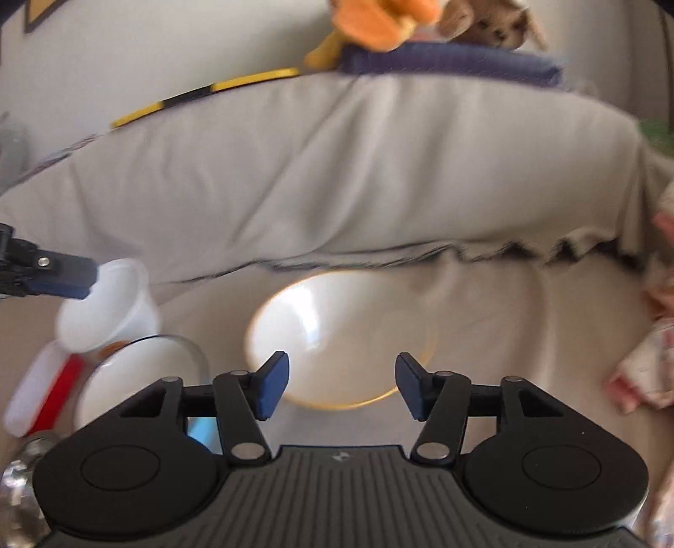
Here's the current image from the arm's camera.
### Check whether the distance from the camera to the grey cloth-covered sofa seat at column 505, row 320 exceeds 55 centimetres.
No.

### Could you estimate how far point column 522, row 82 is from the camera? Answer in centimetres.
34.7 centimetres.

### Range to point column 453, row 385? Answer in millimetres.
84 millimetres.

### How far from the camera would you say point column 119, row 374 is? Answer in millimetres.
229 millimetres.

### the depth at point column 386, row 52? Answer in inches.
12.7 inches.

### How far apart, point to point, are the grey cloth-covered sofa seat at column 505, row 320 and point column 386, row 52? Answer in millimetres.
366 millimetres.

